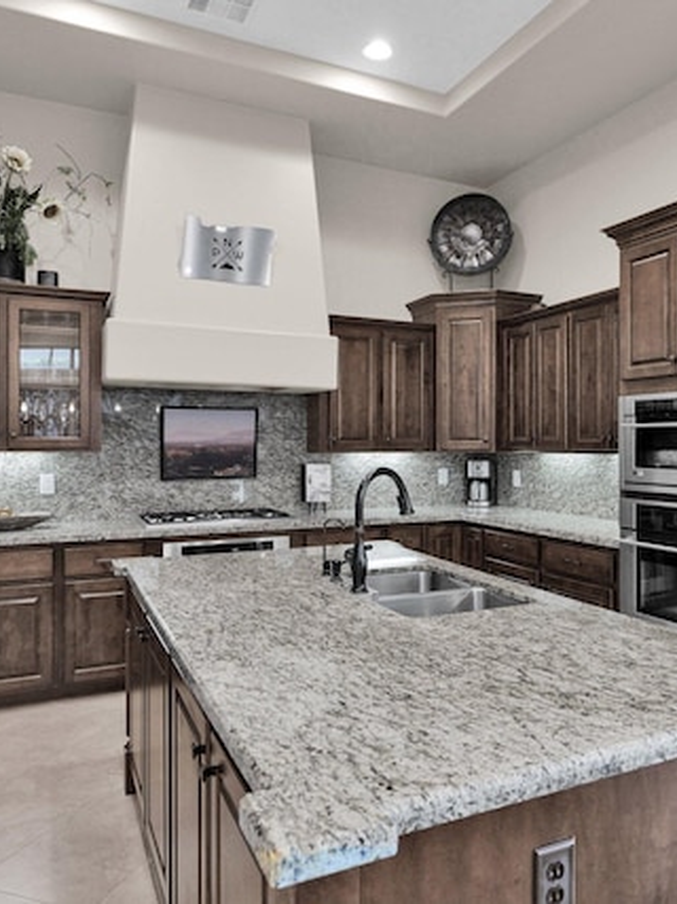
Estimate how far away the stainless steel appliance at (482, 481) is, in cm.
566.4
